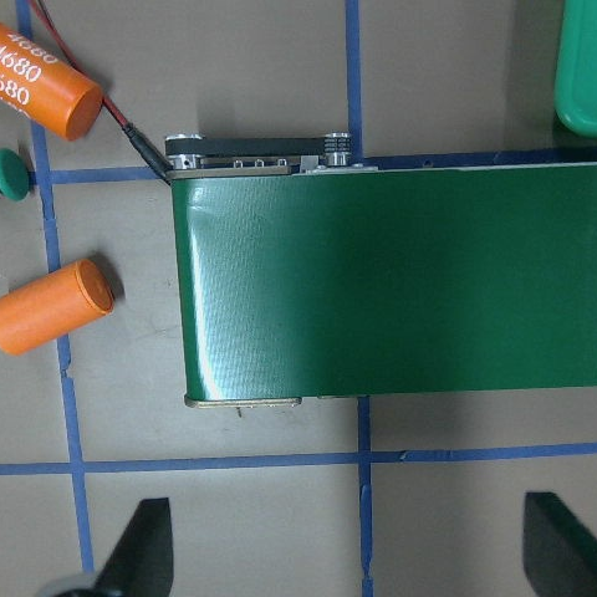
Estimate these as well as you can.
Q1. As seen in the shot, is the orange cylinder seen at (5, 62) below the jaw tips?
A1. No.

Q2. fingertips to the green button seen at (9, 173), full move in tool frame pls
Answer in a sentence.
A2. Go 22.4 cm left, 12.0 cm up and 27.2 cm forward.

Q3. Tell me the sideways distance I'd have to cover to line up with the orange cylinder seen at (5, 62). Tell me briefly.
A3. Something like 21.2 cm left.

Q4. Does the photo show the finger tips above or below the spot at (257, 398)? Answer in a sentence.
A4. The finger tips appear below the spot at (257, 398) in the photo.

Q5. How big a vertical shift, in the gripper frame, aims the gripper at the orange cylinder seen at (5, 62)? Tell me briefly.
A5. Estimate: 19.1 cm up.

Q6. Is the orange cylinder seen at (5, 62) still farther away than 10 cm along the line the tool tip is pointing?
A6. Yes.

